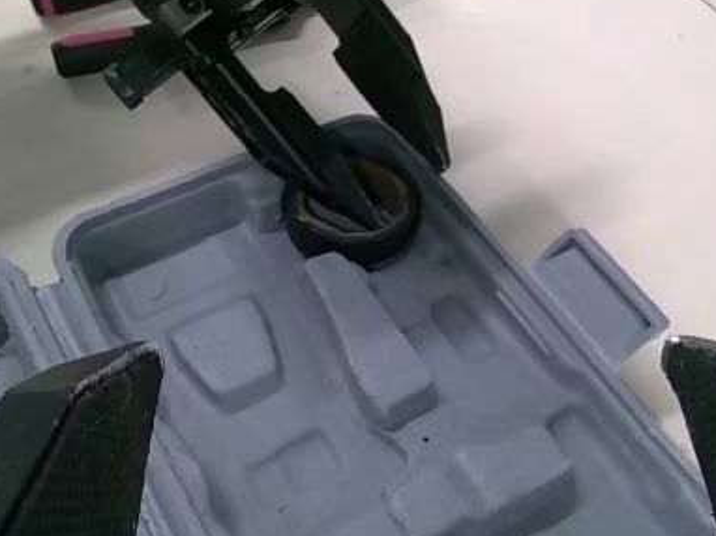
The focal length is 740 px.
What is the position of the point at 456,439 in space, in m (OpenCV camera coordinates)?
(0.027, 0.047, 0.199)

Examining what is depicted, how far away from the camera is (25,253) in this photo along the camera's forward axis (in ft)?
0.761

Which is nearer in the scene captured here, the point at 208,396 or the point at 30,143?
the point at 208,396

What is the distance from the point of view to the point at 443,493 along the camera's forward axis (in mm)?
187

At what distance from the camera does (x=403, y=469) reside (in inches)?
7.66

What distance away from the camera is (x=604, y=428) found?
0.200m

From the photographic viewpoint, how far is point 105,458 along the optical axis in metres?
0.079

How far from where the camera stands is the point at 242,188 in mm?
239

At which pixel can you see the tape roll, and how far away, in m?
(383, 225), 0.234 m

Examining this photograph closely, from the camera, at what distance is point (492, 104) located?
0.281 m

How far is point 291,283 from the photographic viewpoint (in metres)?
0.228

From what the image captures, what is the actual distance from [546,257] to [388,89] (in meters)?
0.072

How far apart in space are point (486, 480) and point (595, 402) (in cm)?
3.9

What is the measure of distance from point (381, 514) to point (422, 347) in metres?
0.051

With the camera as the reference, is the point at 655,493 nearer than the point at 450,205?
Yes

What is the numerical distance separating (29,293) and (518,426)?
140 millimetres

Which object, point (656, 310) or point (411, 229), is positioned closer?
point (656, 310)

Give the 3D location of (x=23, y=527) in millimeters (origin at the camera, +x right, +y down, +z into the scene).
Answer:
(-28, 22, 60)
